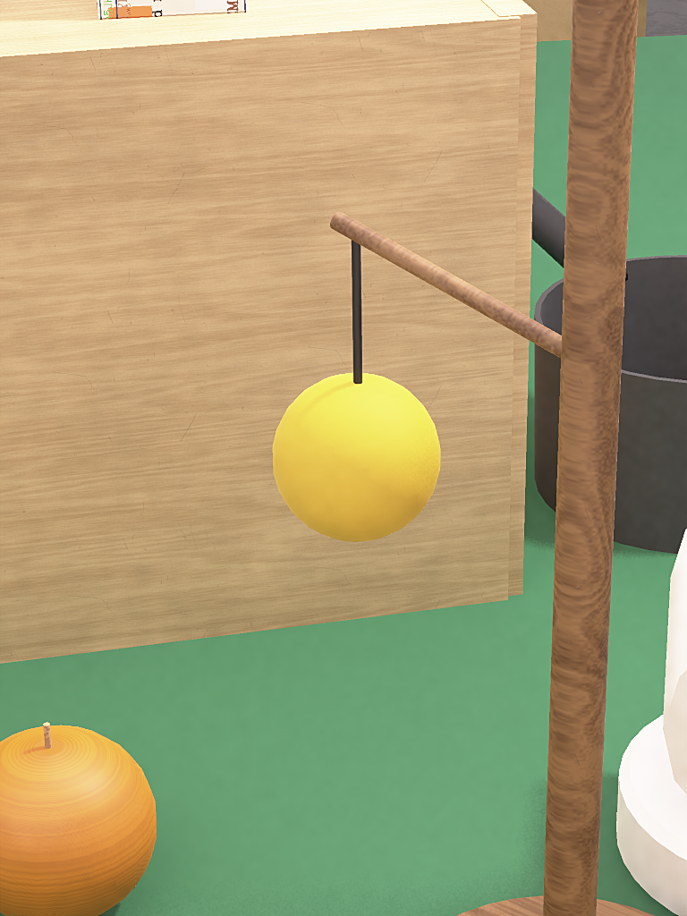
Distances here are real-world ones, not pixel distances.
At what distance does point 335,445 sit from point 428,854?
235mm

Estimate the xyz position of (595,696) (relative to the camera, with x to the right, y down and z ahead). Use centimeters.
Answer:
(8.1, 7.7, 70.0)

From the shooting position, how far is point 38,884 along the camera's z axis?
2.614 feet

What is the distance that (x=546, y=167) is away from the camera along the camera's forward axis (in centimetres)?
161.4

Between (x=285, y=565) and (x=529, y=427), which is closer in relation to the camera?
(x=285, y=565)

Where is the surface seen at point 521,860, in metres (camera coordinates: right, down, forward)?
(0.071, 0.160, 0.866)

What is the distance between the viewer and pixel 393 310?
3.178 ft

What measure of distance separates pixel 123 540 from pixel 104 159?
0.181 metres

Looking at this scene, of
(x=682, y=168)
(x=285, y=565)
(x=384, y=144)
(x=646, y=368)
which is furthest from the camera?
(x=682, y=168)

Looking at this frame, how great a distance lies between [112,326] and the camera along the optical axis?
0.943 metres

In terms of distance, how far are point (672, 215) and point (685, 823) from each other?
76.5 cm

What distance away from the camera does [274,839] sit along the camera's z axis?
88.1 cm

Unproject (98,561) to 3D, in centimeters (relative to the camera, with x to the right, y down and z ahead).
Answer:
(-11.2, 4.7, 99.2)

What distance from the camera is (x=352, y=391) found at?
0.714 meters

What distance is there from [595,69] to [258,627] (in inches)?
18.61

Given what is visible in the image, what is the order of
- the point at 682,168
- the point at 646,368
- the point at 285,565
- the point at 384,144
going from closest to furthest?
the point at 384,144
the point at 285,565
the point at 646,368
the point at 682,168

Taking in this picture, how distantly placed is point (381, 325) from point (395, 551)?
4.58 inches

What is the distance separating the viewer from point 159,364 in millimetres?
956

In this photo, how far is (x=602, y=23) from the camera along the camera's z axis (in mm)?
600

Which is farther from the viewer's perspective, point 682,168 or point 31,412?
point 682,168

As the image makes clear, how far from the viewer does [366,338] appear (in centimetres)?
97.2

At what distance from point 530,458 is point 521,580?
0.148 meters
